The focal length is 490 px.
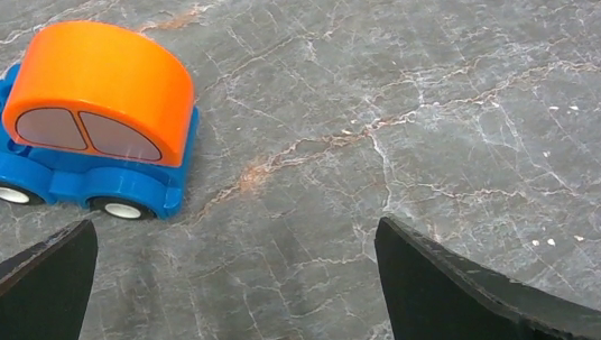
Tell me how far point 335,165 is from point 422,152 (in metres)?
0.043

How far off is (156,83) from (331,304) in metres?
0.112

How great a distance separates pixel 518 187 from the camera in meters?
0.237

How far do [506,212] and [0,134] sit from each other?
8.87 inches

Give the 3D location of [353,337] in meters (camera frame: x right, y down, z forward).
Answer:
(0.021, 0.067, 0.197)

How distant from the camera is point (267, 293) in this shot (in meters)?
0.199

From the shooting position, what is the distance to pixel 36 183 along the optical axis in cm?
18.3

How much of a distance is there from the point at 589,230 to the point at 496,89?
0.262ft

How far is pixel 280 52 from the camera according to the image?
0.835 ft

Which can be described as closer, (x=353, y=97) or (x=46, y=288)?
(x=46, y=288)

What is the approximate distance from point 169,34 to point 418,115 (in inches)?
5.28

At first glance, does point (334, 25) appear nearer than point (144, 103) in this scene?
No

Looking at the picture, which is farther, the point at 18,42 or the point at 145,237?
the point at 18,42

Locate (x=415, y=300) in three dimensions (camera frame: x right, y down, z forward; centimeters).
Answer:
(2.8, 3.2, 12.3)

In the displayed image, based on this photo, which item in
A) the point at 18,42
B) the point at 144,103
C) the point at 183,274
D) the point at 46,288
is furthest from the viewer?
the point at 18,42

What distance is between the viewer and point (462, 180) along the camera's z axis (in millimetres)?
235

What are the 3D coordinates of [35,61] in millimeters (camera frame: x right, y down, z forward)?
(-89, -37, 154)

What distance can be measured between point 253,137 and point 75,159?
0.083 m

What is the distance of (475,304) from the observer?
9.3 cm

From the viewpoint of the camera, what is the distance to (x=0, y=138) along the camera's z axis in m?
0.192

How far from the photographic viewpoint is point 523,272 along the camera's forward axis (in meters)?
0.219

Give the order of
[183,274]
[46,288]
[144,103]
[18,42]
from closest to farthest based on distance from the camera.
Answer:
[46,288] < [144,103] < [183,274] < [18,42]

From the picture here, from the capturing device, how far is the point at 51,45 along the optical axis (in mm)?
154
